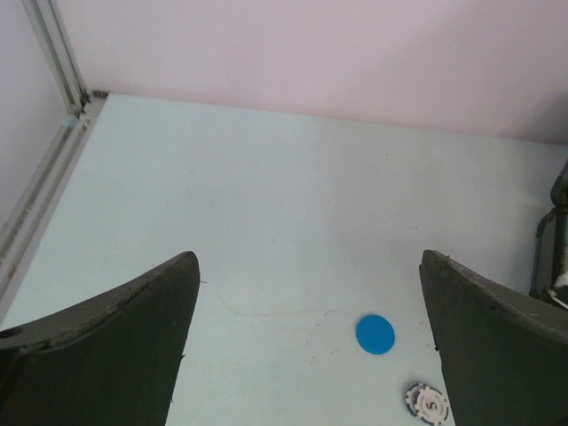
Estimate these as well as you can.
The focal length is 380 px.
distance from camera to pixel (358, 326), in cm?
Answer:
47.8
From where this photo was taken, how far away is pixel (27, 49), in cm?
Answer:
57.3
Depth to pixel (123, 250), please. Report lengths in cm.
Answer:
51.3
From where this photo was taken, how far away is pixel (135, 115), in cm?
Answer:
66.8
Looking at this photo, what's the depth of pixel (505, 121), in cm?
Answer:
72.6
